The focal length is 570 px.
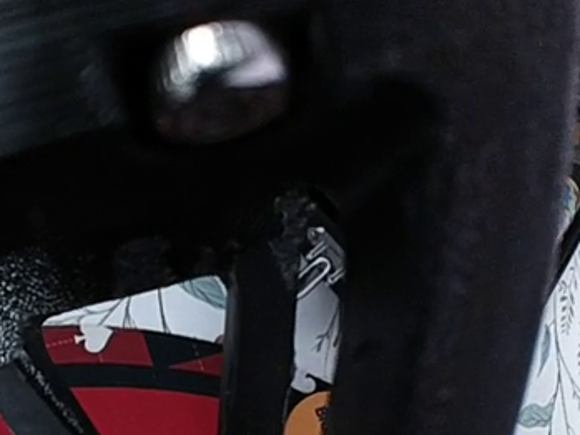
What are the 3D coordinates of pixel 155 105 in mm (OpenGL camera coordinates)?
(-6, 5, -24)

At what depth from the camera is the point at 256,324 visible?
0.086m

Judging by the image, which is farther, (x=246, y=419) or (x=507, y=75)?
(x=246, y=419)

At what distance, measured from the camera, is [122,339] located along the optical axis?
0.744 feet

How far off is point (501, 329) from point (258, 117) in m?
0.017

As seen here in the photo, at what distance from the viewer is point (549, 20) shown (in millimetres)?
28

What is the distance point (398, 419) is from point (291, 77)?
19mm

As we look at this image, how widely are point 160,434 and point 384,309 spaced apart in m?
0.207

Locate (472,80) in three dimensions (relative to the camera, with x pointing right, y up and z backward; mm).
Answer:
(9, 7, -27)

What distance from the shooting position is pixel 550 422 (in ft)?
1.006

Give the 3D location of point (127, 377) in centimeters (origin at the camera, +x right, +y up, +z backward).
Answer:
(-6.7, -6.5, -21.9)

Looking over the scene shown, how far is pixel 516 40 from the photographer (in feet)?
0.090

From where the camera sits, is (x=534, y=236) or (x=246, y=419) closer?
(x=534, y=236)

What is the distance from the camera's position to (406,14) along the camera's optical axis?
26 millimetres

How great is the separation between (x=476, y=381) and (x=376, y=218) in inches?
0.42

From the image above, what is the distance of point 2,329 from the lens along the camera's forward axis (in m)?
0.065

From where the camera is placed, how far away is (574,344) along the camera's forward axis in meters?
0.350

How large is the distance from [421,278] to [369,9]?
0.014 m

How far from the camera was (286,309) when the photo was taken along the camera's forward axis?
0.088 metres
